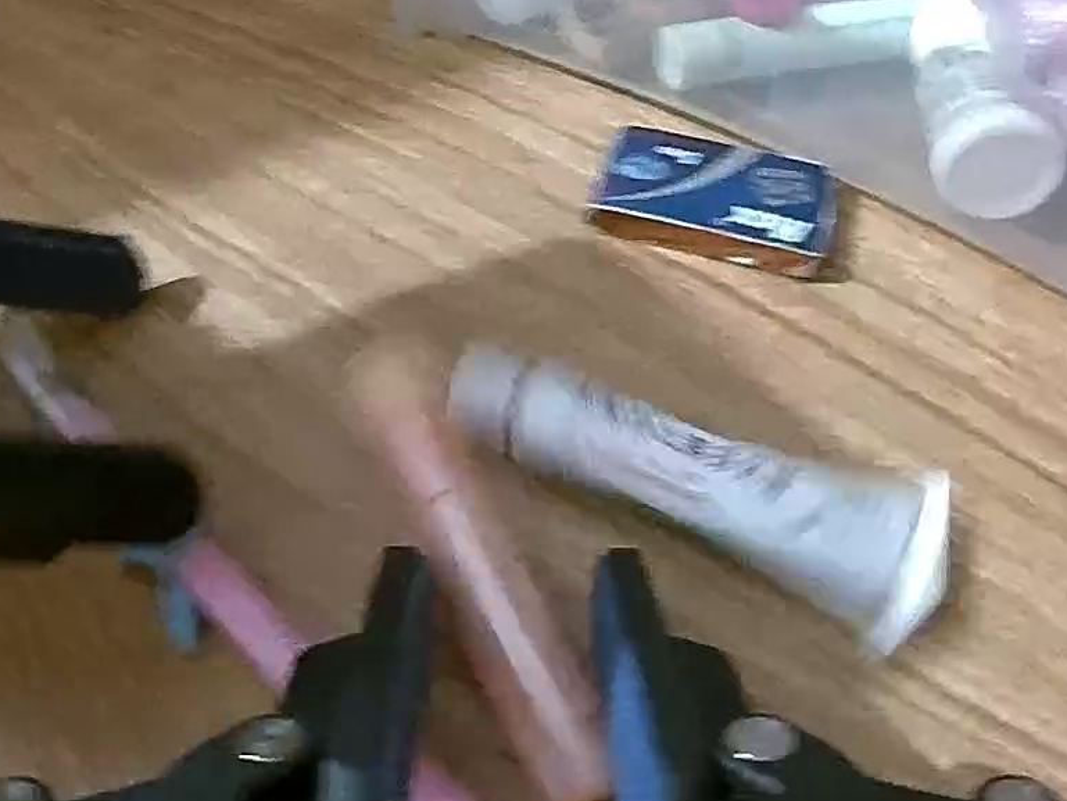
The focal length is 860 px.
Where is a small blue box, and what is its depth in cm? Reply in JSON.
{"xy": [684, 193], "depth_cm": 17.1}
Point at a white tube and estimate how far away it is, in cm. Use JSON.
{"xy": [862, 544], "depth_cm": 11.8}
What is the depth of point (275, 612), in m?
0.130
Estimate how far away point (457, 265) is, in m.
0.175
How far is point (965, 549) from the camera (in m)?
0.129
